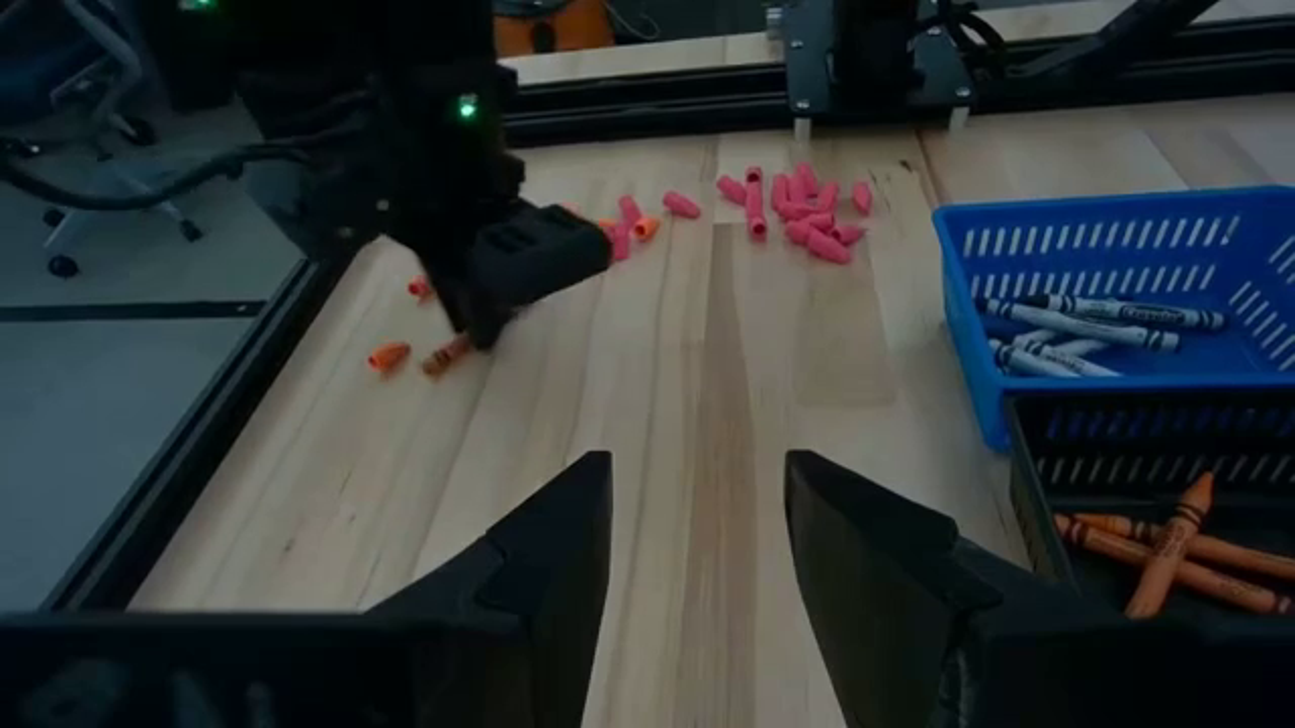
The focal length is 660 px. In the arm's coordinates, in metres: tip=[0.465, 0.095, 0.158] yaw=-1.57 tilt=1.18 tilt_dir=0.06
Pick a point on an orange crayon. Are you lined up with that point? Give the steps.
Orange crayon: pixel (1217, 585)
Going straight down, the gripper lands: below the image
Offset right in the image ≈ 0.161 m
Offset up in the image ≈ 0.046 m
Image right, in the arm's axes = (cos(yaw), sin(yaw)) = (cos(-1.57), sin(-1.57)) = (0.001, -1.000)
Image up, in the arm's axes = (-sin(yaw), cos(yaw)) = (1.000, 0.001)
Move = offset right * image right + offset up * image up = 0.161 * (0.001, -1.000) + 0.046 * (1.000, 0.001) = (0.046, -0.161) m
New position = tip + move = (0.465, 0.095) + (0.046, -0.161) = (0.511, -0.066) m
Distance to move = sqrt(0.046^2 + (-0.161)^2) = 0.167 m
Lined up (within 0.02 m)? 0.167 >= 0.02, so no
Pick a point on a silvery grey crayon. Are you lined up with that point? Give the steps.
Silvery grey crayon: pixel (1154, 314)
Going straight down, the gripper lands: below the image
Offset right in the image ≈ 0.205 m
Offset up in the image ≈ 0.173 m
Image right, in the arm's axes = (cos(yaw), sin(yaw)) = (cos(-1.57), sin(-1.57)) = (0.001, -1.000)
Image up, in the arm's axes = (-sin(yaw), cos(yaw)) = (1.000, 0.001)
Move = offset right * image right + offset up * image up = 0.205 * (0.001, -1.000) + 0.173 * (1.000, 0.001) = (0.173, -0.205) m
New position = tip + move = (0.465, 0.095) + (0.173, -0.205) = (0.638, -0.110) m
Distance to move = sqrt(0.173^2 + (-0.205)^2) = 0.268 m
Lined up (within 0.02 m)? 0.268 >= 0.02, so no
